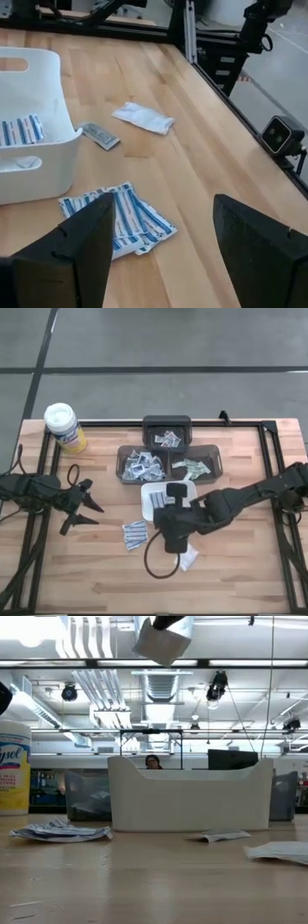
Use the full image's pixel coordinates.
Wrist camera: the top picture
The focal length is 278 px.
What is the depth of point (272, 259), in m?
0.067
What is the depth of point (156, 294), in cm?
23.8
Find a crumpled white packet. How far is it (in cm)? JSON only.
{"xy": [143, 117], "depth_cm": 43.6}
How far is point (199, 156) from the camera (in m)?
0.392
